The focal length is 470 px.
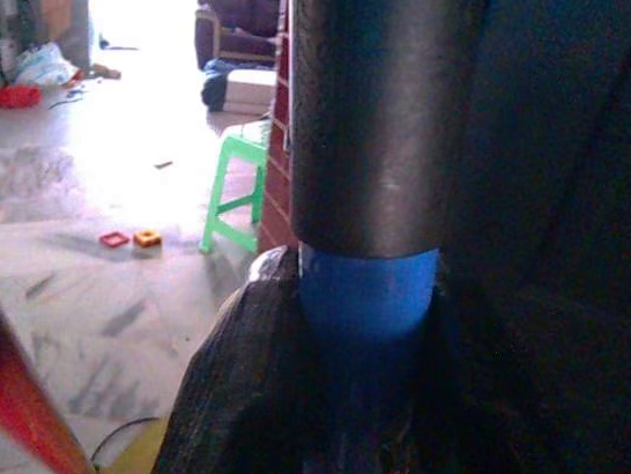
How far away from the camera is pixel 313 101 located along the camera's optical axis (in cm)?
6.0

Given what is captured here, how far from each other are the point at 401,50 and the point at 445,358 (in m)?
0.04

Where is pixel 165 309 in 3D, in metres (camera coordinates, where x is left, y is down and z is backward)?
(0.387, 0.187, -1.201)

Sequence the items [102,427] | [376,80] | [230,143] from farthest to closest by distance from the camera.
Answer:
1. [230,143]
2. [102,427]
3. [376,80]

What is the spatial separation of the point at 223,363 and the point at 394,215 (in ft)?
0.10

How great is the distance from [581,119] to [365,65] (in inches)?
18.88

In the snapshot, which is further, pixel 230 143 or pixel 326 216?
pixel 230 143

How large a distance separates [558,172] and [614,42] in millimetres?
124

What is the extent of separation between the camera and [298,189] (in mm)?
68

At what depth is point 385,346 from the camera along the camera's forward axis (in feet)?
0.22

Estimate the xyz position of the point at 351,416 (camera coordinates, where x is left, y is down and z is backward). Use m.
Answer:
(-0.006, 0.028, -0.073)

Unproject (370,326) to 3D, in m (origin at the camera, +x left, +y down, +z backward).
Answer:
(-0.008, 0.013, -0.066)

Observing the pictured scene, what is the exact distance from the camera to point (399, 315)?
0.07 meters

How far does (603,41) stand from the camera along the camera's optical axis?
0.42m

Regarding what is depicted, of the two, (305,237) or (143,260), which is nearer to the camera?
(305,237)

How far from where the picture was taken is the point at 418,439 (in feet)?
0.25

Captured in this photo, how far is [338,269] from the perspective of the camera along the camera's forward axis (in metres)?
0.06

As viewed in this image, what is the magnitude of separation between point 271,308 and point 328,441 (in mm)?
24

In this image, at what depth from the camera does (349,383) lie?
7.0cm

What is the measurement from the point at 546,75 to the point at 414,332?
0.47m

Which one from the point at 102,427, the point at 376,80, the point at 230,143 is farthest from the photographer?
the point at 230,143

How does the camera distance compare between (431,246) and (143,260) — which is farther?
(143,260)

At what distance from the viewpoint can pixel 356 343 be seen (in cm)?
6.8
